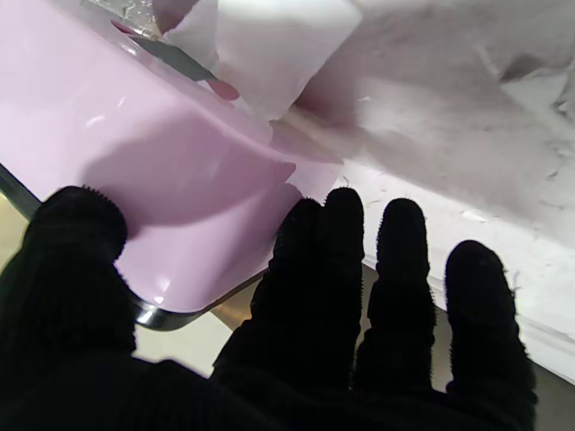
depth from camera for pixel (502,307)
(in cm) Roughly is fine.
10 centimetres
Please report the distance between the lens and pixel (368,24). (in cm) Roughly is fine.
11 centimetres
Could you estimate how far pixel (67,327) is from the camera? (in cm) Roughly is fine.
7 centimetres
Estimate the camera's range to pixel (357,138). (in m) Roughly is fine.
0.17 metres
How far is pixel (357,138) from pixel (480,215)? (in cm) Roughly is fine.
7 centimetres
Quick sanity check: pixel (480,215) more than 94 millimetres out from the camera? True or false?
True
